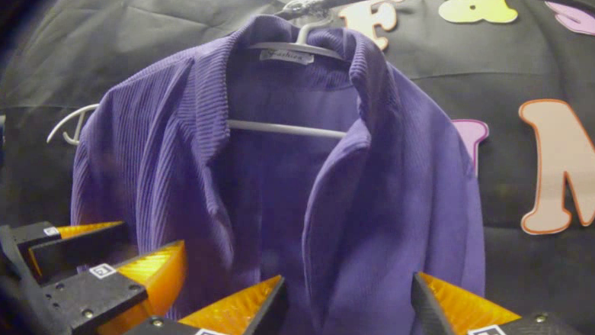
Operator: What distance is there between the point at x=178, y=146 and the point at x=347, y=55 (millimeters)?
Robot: roughly 171 mm
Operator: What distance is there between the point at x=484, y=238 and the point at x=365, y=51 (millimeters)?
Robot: roughly 439 mm
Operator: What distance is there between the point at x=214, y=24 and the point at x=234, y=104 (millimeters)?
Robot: roughly 748 mm
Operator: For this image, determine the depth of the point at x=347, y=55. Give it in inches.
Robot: roughly 8.0 in
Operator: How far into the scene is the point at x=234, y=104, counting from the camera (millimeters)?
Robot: roughly 206 mm
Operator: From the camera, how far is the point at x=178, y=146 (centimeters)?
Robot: roughly 17.8 cm
